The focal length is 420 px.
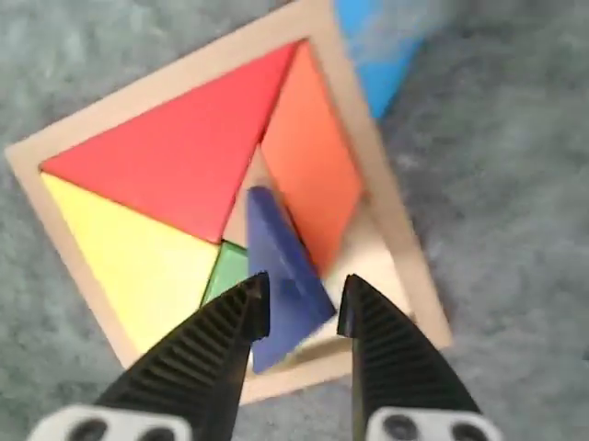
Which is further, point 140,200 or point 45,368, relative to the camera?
point 45,368

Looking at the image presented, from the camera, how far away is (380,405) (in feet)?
0.260

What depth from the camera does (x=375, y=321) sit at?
10.4cm

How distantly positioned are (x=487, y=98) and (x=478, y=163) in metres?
0.020

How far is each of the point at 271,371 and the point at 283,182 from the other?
74 millimetres

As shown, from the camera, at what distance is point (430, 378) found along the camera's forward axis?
87 mm

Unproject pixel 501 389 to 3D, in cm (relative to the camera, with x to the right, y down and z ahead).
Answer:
(7.6, 6.3, 15.1)

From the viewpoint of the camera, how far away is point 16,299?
18.1 centimetres

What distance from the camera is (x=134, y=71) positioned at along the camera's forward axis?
0.472 ft

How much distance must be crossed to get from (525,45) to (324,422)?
15.1cm

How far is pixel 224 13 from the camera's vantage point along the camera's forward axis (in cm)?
13.3

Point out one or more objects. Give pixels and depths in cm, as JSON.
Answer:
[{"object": "square wooden tray", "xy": [166, 91], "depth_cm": 13.5}, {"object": "red triangle", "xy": [175, 146], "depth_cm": 13.9}, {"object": "yellow triangle", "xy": [139, 267], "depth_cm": 15.5}]

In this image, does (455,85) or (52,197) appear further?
(52,197)

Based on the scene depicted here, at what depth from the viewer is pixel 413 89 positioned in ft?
0.425

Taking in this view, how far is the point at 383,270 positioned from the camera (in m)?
0.141

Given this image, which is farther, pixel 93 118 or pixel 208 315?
pixel 93 118

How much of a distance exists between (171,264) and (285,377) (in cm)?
6.0

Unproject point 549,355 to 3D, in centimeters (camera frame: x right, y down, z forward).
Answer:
(9.0, 4.8, 14.4)
